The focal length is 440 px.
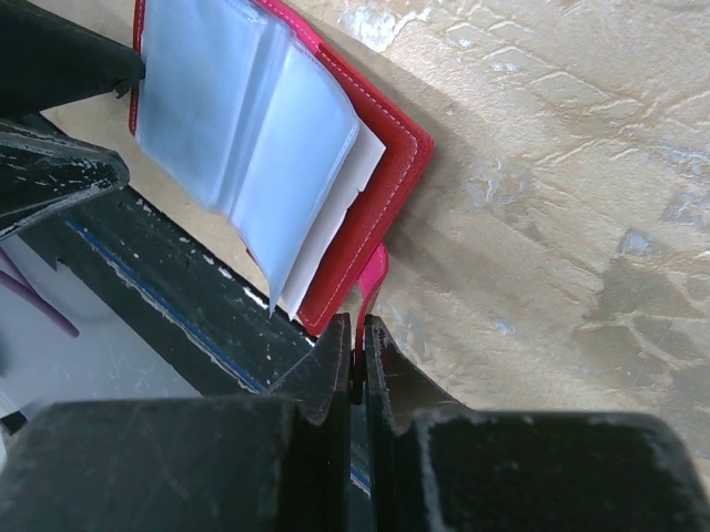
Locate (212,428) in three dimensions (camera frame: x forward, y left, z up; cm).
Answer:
(3.2, 1.1, -1.2)

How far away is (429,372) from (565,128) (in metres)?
0.113

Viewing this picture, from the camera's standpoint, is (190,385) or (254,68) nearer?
(254,68)

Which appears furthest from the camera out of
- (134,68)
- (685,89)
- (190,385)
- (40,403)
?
(40,403)

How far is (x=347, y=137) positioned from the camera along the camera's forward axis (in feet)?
0.469

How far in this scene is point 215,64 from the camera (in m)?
0.173

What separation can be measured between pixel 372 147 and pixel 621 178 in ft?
0.248

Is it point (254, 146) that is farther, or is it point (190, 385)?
point (190, 385)

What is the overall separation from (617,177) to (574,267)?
0.031 m

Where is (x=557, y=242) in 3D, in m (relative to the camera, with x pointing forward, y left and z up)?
(0.142, -0.063, 0.010)

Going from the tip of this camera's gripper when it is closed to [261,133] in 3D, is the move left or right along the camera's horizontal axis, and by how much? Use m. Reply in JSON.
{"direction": "left", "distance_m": 0.040}

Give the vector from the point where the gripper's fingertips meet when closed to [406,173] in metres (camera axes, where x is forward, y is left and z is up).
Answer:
(-0.003, -0.016, 0.051)

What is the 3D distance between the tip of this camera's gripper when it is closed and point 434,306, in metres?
0.042

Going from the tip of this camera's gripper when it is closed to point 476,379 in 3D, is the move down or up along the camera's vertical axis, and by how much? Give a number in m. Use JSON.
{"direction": "down", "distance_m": 0.027}

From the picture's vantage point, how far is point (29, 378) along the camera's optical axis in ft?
1.701

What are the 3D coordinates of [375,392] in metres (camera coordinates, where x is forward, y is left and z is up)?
(0.083, -0.002, -0.023)

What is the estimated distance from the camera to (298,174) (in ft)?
0.544

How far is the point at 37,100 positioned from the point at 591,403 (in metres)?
0.266

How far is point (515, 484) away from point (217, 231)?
22.6 centimetres

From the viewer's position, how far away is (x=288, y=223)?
17.5 cm

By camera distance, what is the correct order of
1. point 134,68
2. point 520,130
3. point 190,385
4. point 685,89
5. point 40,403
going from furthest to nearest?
point 40,403, point 190,385, point 134,68, point 520,130, point 685,89

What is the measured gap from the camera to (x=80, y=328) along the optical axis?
0.373 m

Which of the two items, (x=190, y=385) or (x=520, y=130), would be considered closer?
(x=520, y=130)

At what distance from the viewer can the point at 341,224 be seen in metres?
0.161

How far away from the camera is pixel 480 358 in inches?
6.93

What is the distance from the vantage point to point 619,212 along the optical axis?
12.9 centimetres

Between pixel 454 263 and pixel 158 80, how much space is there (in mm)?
156
